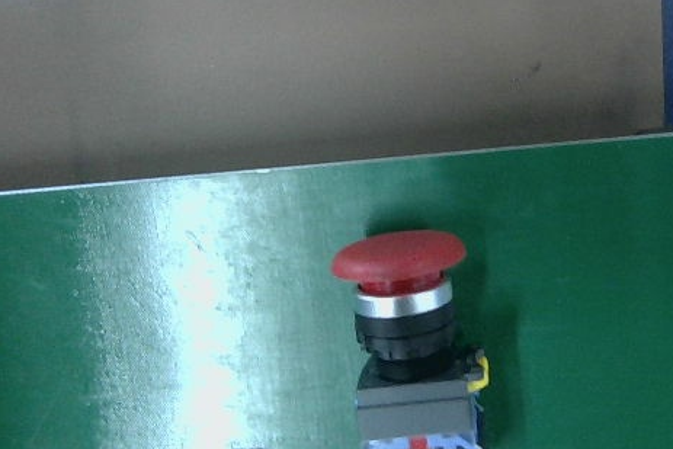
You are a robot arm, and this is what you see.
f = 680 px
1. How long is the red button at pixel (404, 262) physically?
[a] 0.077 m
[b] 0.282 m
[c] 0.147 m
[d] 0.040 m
[d]
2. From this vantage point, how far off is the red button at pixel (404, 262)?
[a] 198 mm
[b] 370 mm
[a]
